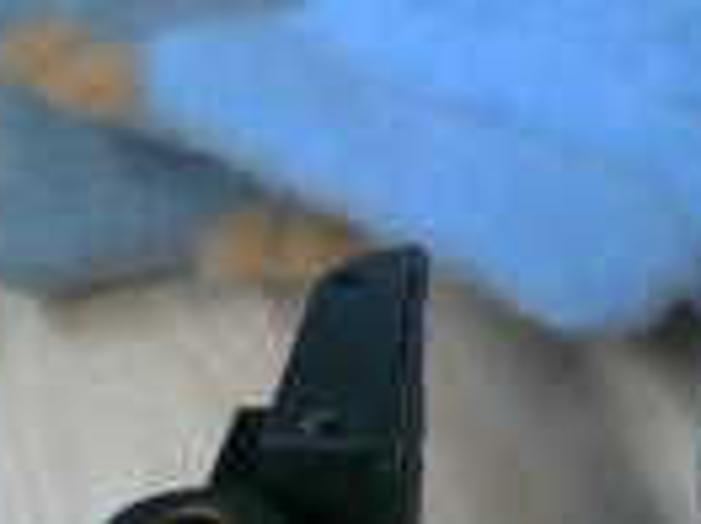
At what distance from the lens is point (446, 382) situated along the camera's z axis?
0.14 m

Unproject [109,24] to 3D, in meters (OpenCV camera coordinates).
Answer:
(-0.027, -0.027, 0.135)

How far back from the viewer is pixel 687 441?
0.418ft

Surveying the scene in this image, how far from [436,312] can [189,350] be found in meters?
0.03

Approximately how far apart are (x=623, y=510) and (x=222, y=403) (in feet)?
0.16

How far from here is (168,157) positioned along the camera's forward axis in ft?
0.47

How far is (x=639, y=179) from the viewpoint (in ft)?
0.34

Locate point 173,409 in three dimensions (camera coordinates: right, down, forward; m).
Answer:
(-0.021, 0.018, 0.145)

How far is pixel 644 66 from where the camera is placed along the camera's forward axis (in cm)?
13.1

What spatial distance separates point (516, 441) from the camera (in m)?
0.13

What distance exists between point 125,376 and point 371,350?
0.259ft

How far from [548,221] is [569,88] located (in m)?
0.03

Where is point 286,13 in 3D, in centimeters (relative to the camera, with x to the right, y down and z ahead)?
(-0.7, -2.9, 13.7)

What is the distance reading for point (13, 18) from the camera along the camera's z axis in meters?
0.14

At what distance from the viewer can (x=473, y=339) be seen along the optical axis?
0.14m

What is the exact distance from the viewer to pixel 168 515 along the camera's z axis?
0.220ft

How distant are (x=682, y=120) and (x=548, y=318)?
0.04 m

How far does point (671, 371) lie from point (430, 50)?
0.05m
